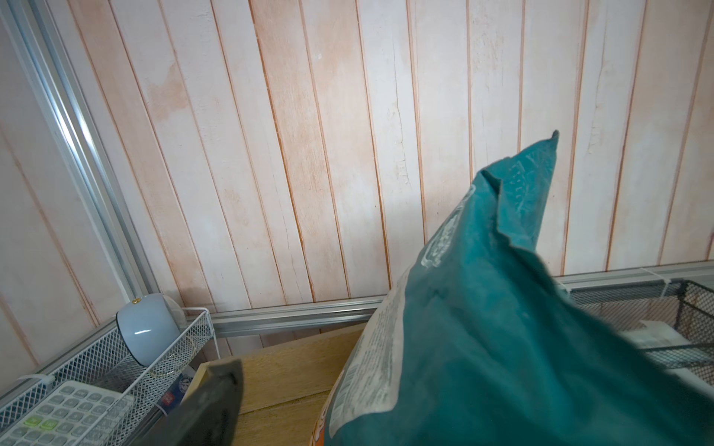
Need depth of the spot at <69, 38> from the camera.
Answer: 35.5 cm
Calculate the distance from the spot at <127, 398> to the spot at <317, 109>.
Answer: 41.7 cm
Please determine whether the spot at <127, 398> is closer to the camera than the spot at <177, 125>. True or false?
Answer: True
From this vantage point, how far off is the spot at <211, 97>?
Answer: 36.8 cm
